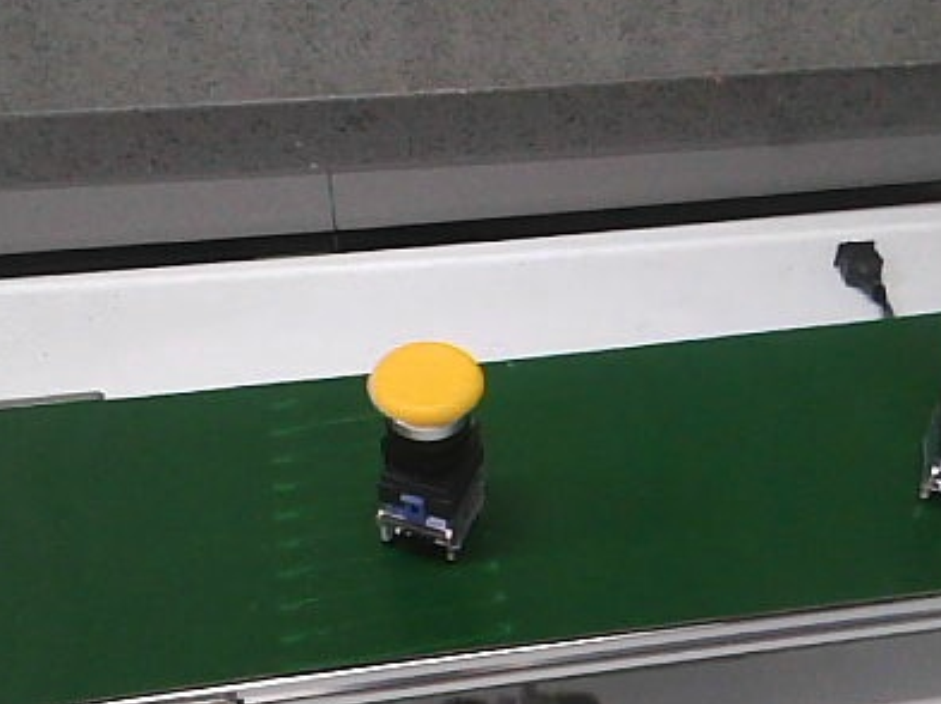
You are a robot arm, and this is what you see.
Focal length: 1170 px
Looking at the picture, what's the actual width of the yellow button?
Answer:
About 37 mm
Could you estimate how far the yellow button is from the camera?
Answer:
About 380 mm
